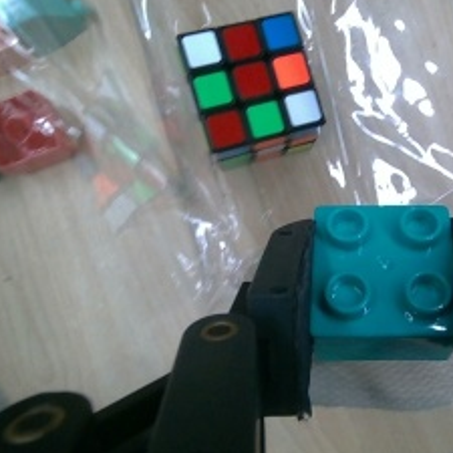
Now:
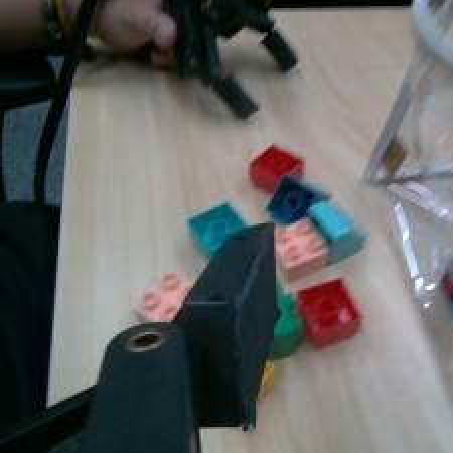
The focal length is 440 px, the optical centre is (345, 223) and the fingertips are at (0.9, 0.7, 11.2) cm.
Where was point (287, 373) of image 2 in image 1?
out of view
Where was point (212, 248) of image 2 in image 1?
out of view
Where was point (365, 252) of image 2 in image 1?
[91, 31]
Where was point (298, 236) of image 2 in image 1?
out of view
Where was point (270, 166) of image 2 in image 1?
out of view
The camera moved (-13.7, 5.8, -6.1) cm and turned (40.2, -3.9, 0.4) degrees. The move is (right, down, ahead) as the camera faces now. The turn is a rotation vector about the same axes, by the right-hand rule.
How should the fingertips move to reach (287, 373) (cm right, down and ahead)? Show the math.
Same point in image 1: out of view, so can't triangulate
Estimated depth ≈ 25.5 cm
Right of the camera = (x - centre x) × depth / focal length = (287 - 345) × 25.5 / 440 = -3.4 cm
Down from the camera = (y - centre y) × depth / focal length = (373 - 223) × 25.5 / 440 = 8.7 cm
Offset = (right, down, depth) - fingertips = (-3.4, 8.7, 25.5) - (0.9, 0.7, 11.2) = (-4.3, 8.0, 14.3) cm
Is that point where the fingertips would close? no
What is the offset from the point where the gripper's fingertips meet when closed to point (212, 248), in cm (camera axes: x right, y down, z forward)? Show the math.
Same point in image 1: out of view, so can't triangulate
Estimated depth ≈ 27.8 cm
Right of the camera = (x - centre x) × depth / focal length = (212 - 345) × 27.8 / 440 = -8.4 cm
Down from the camera = (y - centre y) × depth / focal length = (248 - 223) × 27.8 / 440 = 1.6 cm
Offset = (right, down, depth) - fingertips = (-8.4, 1.6, 27.8) - (0.9, 0.7, 11.2) = (-9.3, 0.9, 16.6) cm
Is that point where the fingertips would close? no
